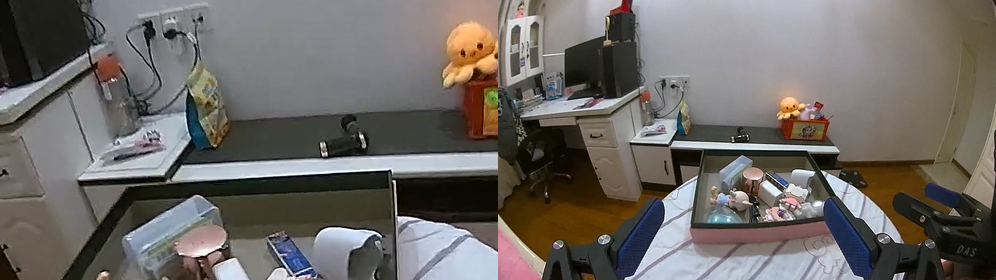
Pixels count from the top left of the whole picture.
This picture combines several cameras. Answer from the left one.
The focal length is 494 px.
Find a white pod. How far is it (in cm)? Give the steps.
Location: (350, 260)
Edges: (312, 256), (379, 267)
Size in the image = √((379 - 312)² + (267 - 256)²) = 68 px
True size ≈ 5.7 cm
Distance = focal length · true size / size in the image = 494 · 5.7 / 68 = 41.4 cm
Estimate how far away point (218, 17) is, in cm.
140.6
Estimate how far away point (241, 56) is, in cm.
146.3
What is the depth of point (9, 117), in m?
1.098
